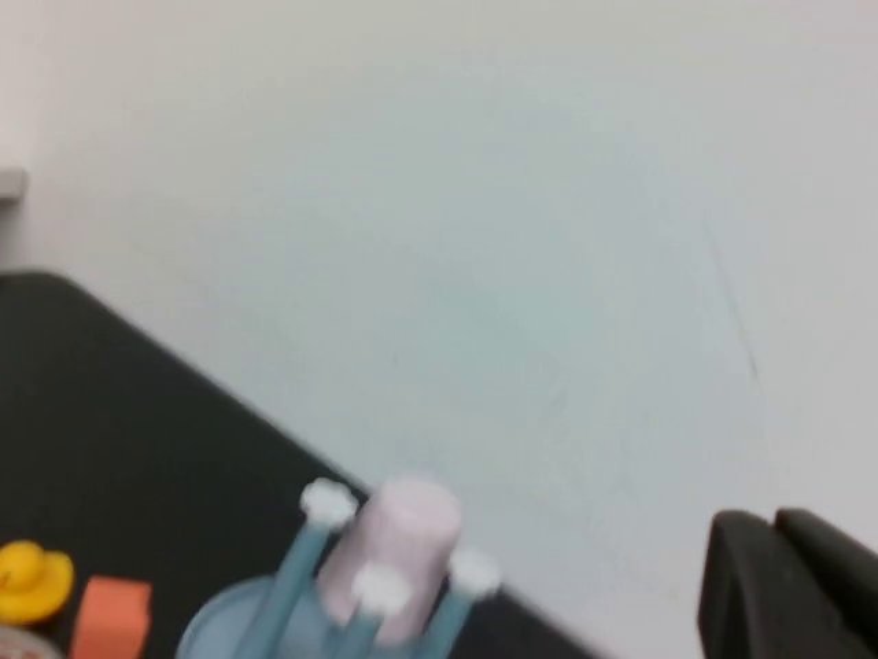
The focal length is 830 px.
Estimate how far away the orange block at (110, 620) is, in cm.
38.0
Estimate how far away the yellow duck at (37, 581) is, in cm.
44.2
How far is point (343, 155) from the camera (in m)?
0.61
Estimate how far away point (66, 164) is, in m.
0.73
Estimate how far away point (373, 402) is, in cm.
63.9
